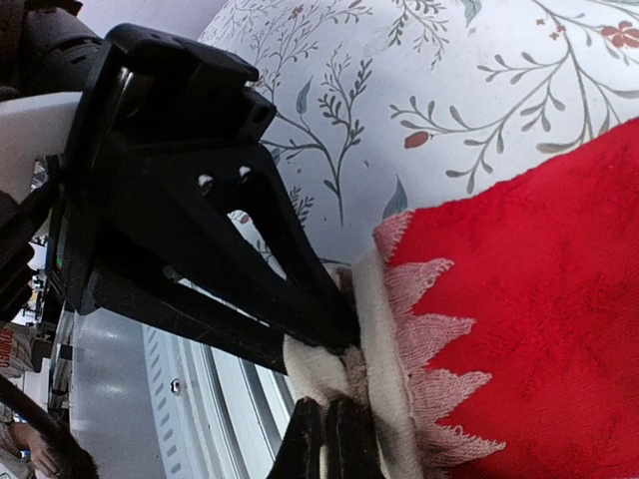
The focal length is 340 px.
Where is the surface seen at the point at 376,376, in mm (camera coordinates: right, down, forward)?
(15, 37, 85)

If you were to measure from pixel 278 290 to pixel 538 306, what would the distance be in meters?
0.064

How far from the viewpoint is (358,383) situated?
0.290 feet

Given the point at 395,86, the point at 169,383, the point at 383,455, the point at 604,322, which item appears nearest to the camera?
the point at 604,322

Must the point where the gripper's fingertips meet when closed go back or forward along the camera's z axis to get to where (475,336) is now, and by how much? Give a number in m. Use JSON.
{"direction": "back", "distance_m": 0.021}

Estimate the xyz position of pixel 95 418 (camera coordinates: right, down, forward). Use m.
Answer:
(-0.271, 0.217, 0.306)

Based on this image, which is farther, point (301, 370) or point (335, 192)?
point (335, 192)

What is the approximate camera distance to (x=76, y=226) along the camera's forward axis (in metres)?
0.084

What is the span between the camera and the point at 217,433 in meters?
0.146

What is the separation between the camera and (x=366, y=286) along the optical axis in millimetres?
99

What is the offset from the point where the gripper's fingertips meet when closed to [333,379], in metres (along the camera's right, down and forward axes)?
(0.002, -0.013, -0.004)

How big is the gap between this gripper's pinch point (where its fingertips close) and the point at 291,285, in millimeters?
40

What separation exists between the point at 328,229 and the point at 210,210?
63 millimetres

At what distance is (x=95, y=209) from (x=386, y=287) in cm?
8.5

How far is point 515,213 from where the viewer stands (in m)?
0.075

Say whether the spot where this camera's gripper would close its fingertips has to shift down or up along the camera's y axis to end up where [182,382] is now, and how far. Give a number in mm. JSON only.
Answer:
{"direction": "down", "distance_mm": 33}

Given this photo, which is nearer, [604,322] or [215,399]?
[604,322]

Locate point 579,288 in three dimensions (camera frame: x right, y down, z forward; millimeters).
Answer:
(56, 11, 58)

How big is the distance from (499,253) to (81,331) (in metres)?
0.612

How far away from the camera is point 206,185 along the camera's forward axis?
0.098 metres

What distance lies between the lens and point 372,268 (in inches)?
3.94

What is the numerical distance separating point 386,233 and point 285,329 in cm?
4.1

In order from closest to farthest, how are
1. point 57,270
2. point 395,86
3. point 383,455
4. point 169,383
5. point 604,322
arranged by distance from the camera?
point 604,322 < point 383,455 < point 57,270 < point 395,86 < point 169,383

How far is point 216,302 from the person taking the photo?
0.095 metres

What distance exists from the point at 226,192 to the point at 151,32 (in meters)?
0.055

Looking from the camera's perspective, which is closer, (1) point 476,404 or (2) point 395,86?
(1) point 476,404

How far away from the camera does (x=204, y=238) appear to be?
0.260ft
